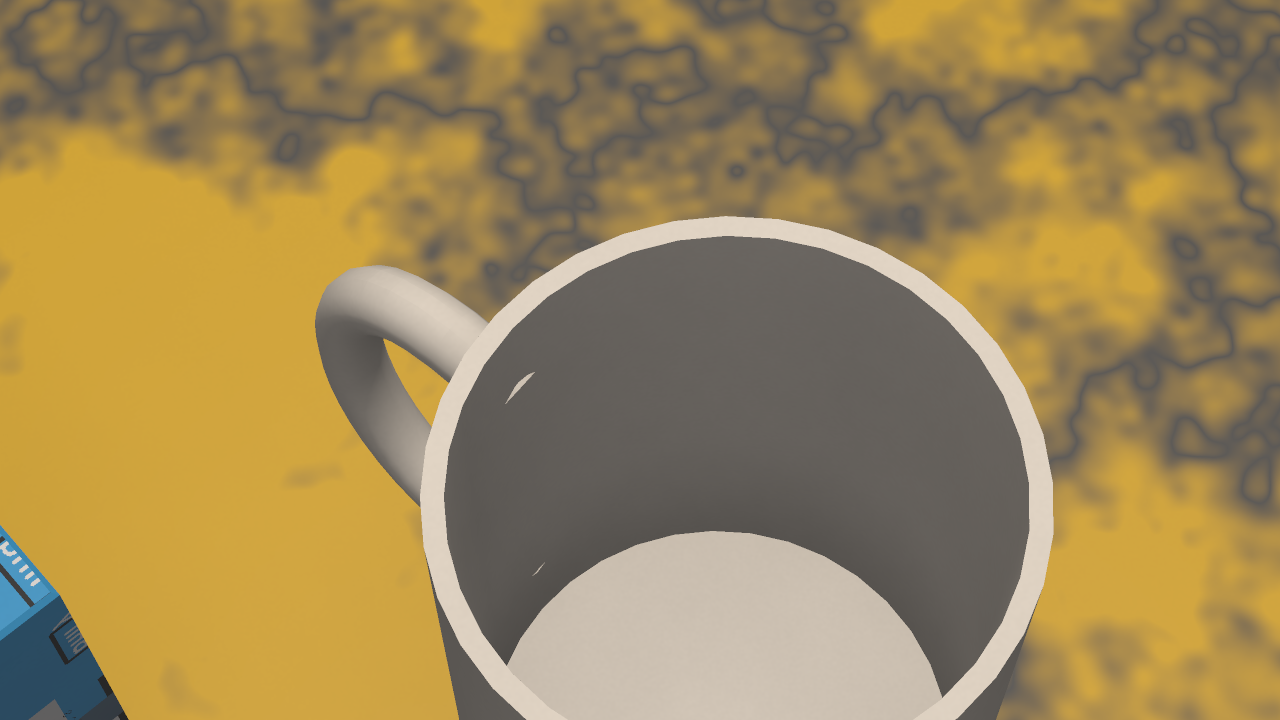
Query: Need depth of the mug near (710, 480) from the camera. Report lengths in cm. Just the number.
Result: 41.1
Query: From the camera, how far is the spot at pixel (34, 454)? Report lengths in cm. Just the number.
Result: 44.0
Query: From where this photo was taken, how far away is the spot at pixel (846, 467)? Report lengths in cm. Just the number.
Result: 39.3
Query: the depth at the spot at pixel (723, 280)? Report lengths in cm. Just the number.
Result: 35.2
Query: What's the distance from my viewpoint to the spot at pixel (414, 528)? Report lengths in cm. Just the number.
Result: 43.4
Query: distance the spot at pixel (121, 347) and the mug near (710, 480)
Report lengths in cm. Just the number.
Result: 11.1
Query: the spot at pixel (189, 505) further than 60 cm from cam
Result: No.
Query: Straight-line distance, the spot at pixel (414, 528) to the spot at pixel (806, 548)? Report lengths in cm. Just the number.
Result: 6.6
